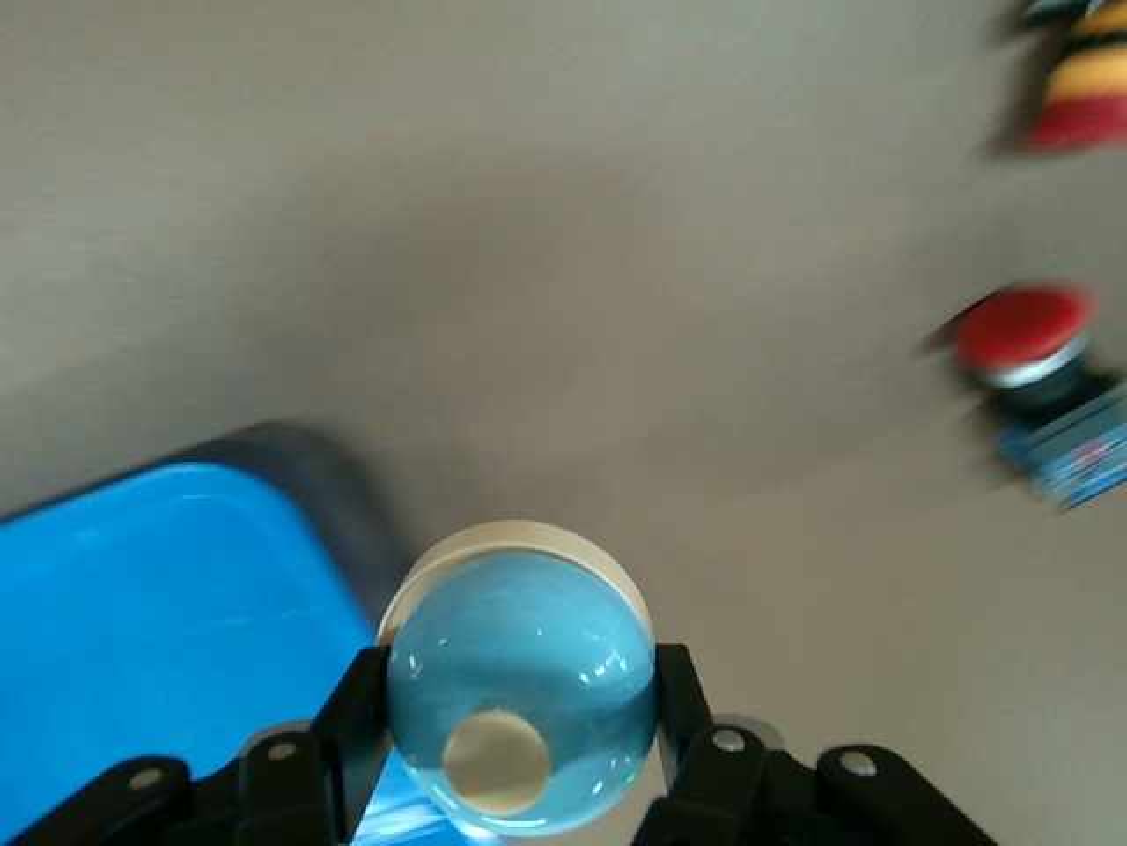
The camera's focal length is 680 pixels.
Comparing the red button @ (1031, 337) and the cream button @ (497, 764), the more distant object is the red button.
From the image, the width of the cream button @ (497, 764) is estimated at 2 cm.
